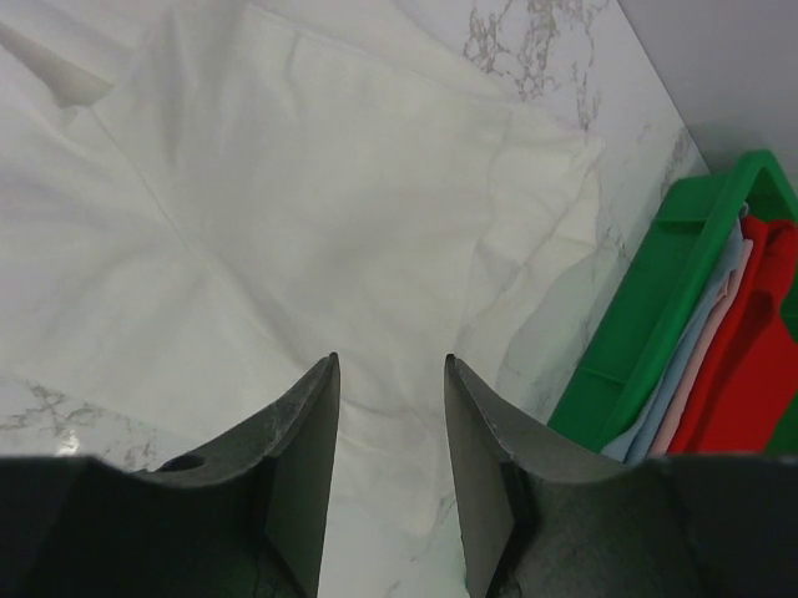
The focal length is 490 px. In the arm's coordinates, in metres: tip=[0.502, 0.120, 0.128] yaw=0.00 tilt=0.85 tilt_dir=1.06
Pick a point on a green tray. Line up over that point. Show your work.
Green tray: pixel (630, 349)
Spot straight below the gripper: (282, 313)
Offset right in the image ~ 0.221 m
Offset up in the image ~ -0.038 m
Image right, in the arm's axes = (cos(yaw), sin(yaw)) = (cos(0.00), sin(0.00)) = (1.000, 0.000)
Image up, in the arm's axes = (-sin(yaw), cos(yaw)) = (0.000, 1.000)
Move = offset right * image right + offset up * image up = 0.221 * (1.000, 0.000) + (-0.038) * (0.000, 1.000) = (0.221, -0.038) m
Target = tip + move = (0.502, 0.120) + (0.221, -0.038) = (0.723, 0.082) m
Length of the move = sqrt(0.221**2 + (-0.038)**2) = 0.224 m
Already lined up (within 0.02 m)? 0.224 >= 0.02, so no
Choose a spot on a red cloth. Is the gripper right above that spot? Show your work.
Red cloth: pixel (763, 380)
Spot straight below the gripper: (282, 313)
Offset right in the image ~ 0.384 m
Offset up in the image ~ -0.083 m
Image right, in the arm's axes = (cos(yaw), sin(yaw)) = (cos(0.00), sin(0.00)) = (1.000, 0.000)
Image up, in the arm's axes = (-sin(yaw), cos(yaw)) = (0.000, 1.000)
Move = offset right * image right + offset up * image up = 0.384 * (1.000, 0.000) + (-0.083) * (0.000, 1.000) = (0.384, -0.083) m
Target = tip + move = (0.502, 0.120) + (0.384, -0.083) = (0.886, 0.037) m
Length of the move = sqrt(0.384**2 + (-0.083)**2) = 0.393 m
Lined up (within 0.02 m)? 0.393 >= 0.02, so no
